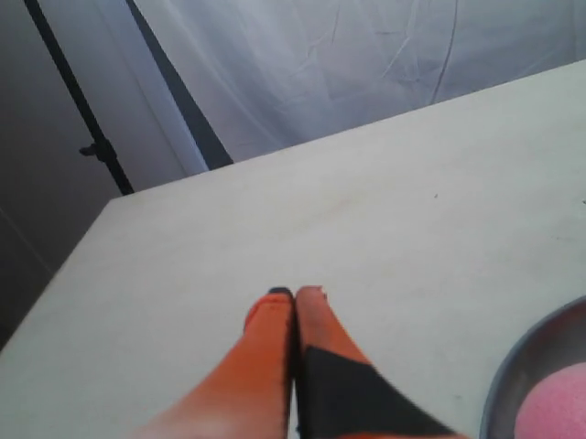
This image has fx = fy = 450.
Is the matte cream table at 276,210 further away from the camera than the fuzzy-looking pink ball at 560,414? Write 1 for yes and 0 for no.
1
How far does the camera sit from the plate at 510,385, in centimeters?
26.1 cm
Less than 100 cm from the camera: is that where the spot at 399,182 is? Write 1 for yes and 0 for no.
1
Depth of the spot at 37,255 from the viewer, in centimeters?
122.5 cm
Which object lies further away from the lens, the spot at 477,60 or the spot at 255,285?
the spot at 477,60
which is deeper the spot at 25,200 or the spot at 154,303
the spot at 25,200
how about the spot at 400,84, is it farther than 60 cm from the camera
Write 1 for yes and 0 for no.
1
